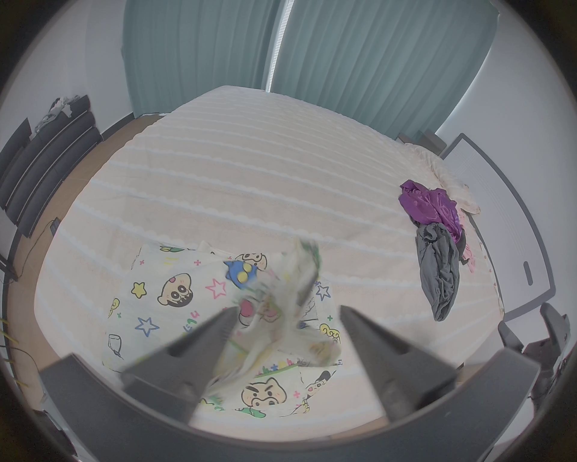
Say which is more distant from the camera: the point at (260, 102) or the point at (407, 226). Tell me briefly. The more distant is the point at (260, 102).
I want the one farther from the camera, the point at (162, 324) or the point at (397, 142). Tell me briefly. The point at (397, 142) is further away.
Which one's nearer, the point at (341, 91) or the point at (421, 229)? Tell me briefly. The point at (421, 229), by the look of it.
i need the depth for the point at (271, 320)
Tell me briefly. 6.9 inches from the camera.
